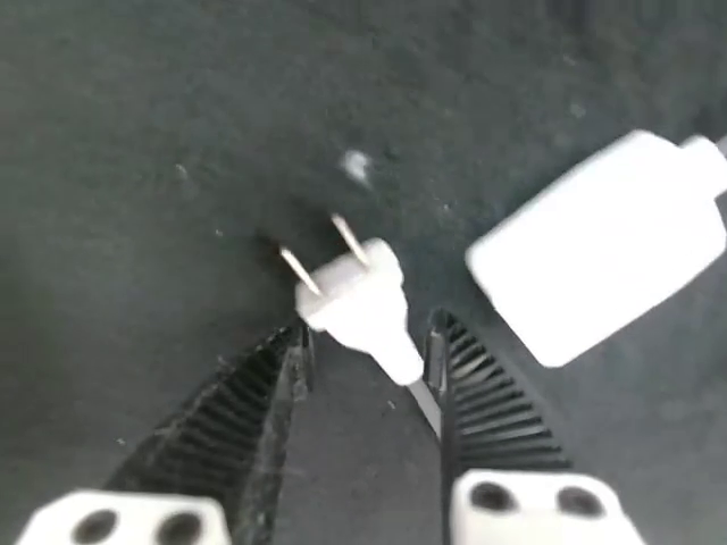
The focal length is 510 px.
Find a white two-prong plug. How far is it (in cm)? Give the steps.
Pixel: (352, 300)
Endpoints: (304, 318), (402, 291)
Size in the image = √((402 − 304)² + (318 − 291)²) = 102 px
Real size ≈ 2.4 cm
Distance = focal length × real size ÷ size in the image = 510 × 2.4 ÷ 102 = 12.0 cm
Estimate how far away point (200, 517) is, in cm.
7.3
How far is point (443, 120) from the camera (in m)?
0.109
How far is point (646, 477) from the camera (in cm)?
21.9
